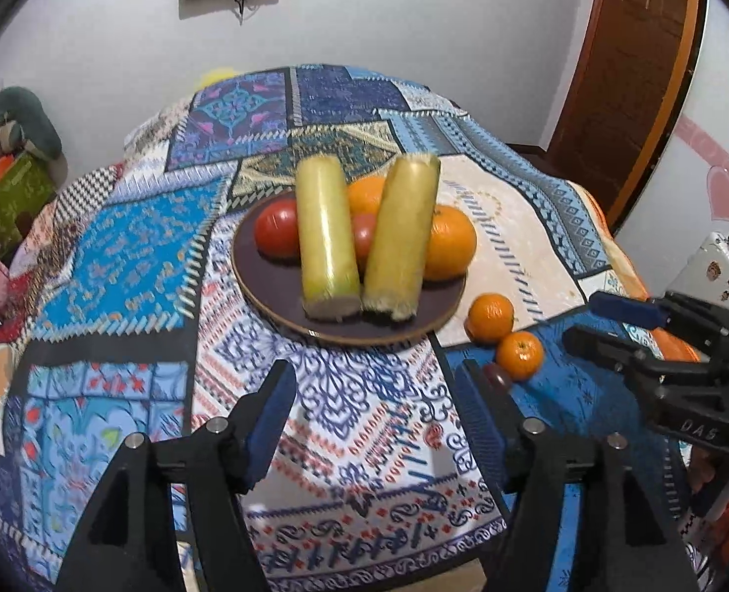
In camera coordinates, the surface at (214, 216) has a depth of 11.3 inches.
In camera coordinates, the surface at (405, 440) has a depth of 6.2 inches.
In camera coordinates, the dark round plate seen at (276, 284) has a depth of 8.4 inches.
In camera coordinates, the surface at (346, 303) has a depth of 7.4 inches.
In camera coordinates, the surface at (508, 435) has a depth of 2.6 inches.
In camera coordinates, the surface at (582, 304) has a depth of 9.3 inches.
